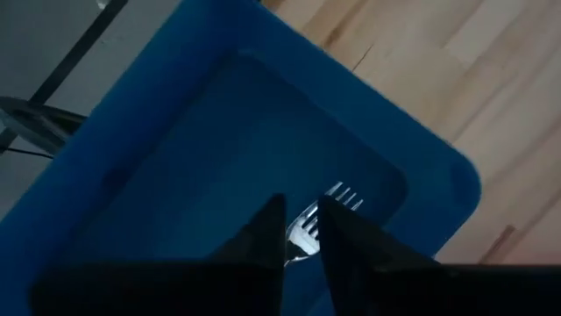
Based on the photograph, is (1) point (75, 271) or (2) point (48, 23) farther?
(2) point (48, 23)

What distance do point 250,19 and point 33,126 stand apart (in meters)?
0.164

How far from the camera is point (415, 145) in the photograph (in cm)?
15.3

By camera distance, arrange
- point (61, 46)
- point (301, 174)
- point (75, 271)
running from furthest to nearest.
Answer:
point (61, 46)
point (301, 174)
point (75, 271)

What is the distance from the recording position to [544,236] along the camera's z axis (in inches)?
7.10

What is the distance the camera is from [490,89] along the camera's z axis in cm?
19.3

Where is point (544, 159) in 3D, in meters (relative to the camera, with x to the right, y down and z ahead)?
(0.172, -0.001, 0.184)

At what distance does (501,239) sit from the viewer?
0.603ft

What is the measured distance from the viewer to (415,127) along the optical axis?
0.454 ft

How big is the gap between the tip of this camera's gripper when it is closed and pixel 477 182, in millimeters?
80

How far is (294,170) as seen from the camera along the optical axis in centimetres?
20.6

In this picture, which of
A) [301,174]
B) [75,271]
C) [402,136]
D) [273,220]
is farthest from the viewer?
[301,174]

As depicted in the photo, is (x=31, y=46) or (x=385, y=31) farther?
(x=31, y=46)

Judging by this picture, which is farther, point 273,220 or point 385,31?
point 385,31

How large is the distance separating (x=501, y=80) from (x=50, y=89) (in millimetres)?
1571

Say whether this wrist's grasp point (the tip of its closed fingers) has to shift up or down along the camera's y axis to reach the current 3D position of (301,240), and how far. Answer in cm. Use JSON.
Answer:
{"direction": "down", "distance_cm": 3.7}

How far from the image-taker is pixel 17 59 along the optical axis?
49.40 inches

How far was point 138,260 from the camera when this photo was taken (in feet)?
0.706

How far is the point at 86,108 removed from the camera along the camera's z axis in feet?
3.904

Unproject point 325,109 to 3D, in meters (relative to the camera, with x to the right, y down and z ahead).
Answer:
(0.031, -0.037, 0.206)

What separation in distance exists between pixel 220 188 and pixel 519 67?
225mm

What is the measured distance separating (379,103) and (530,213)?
0.442 feet

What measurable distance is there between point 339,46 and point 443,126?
0.093 m

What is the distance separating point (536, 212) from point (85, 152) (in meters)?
0.287

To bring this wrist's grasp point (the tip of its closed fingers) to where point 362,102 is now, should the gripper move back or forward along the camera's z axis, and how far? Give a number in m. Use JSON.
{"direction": "forward", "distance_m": 0.047}

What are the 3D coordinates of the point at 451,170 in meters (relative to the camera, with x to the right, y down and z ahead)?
(0.085, 0.005, 0.141)

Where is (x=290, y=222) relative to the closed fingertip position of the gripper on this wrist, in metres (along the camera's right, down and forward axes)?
(-0.004, 0.025, 0.095)
